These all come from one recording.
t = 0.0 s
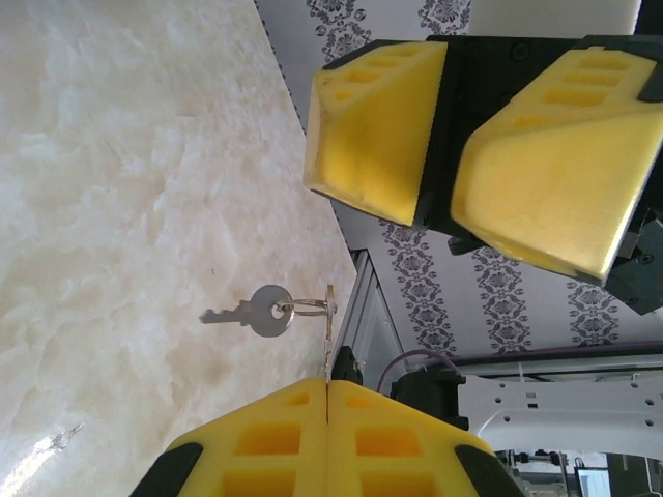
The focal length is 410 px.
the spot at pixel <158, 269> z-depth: 27 cm
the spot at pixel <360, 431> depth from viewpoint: 7 cm
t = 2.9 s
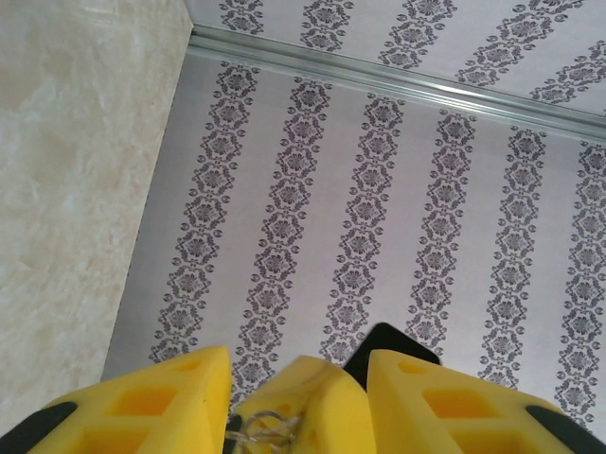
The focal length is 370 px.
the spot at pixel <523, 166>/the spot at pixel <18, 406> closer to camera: The spot at pixel <18, 406>
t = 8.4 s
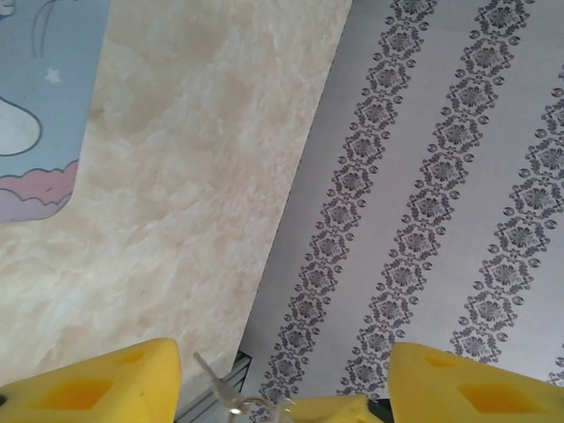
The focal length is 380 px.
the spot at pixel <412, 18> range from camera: 62 cm
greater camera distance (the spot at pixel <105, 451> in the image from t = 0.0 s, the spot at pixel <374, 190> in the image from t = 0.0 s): The spot at pixel <105, 451> in the image from t = 0.0 s
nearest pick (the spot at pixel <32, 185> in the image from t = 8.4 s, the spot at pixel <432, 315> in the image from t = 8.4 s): The spot at pixel <32, 185> in the image from t = 8.4 s
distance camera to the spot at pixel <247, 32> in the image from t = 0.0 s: 45 cm
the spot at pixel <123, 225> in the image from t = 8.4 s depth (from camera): 31 cm
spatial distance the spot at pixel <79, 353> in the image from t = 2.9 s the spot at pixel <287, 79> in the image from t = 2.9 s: 53 cm
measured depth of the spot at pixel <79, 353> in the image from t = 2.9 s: 43 cm
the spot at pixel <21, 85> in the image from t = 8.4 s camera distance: 13 cm
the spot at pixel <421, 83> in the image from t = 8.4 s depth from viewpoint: 61 cm
